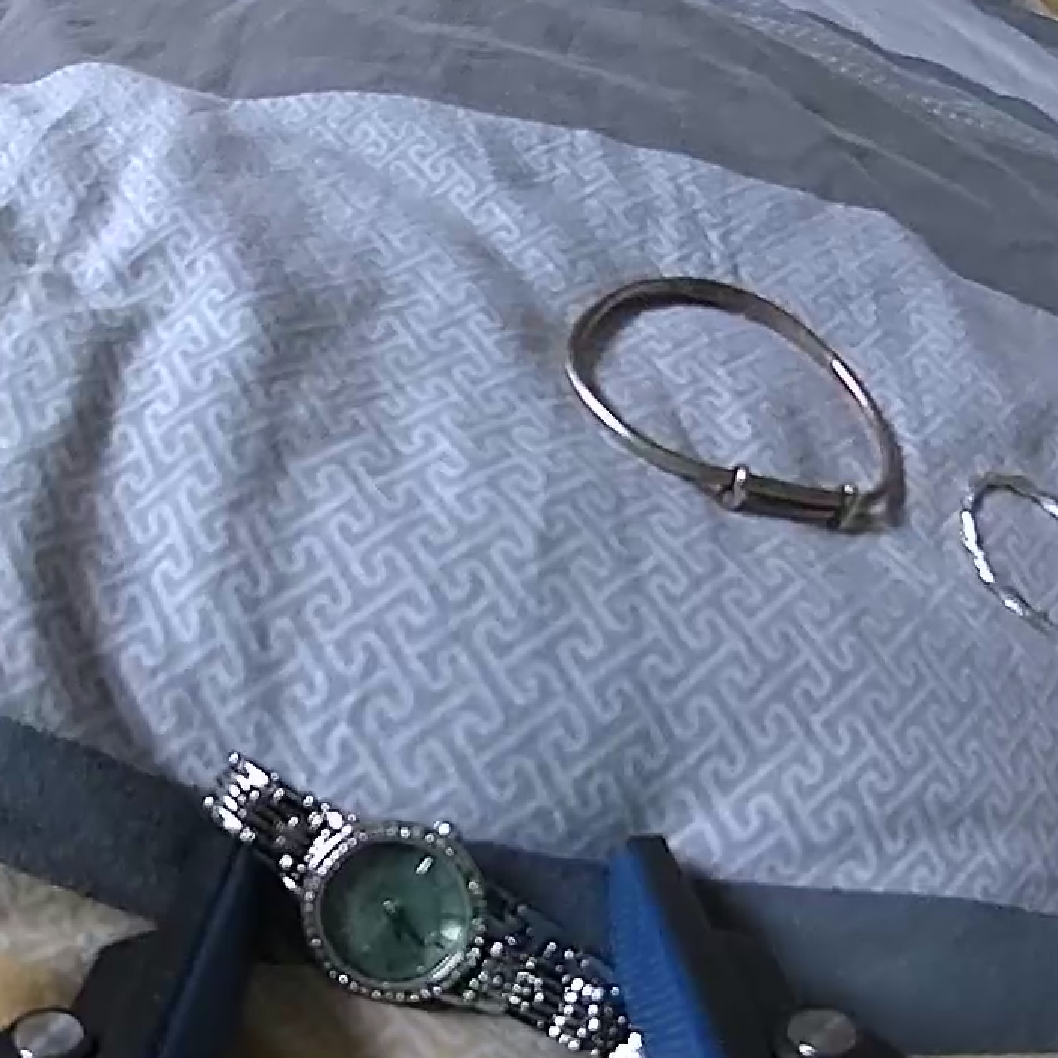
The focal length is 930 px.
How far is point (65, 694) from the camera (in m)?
0.110
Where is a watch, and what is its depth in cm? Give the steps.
Location: (404, 920)
Edge pixels: (401, 1002), (456, 834)
Apparent size = √((456 − 401)² + (1002 − 834)²) = 177 px
Actual size ≈ 2.0 cm
Depth = focal length × actual size / apparent size = 930 × 2.0 / 177 = 10.5 cm
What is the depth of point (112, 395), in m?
0.138
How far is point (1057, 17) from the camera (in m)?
0.808
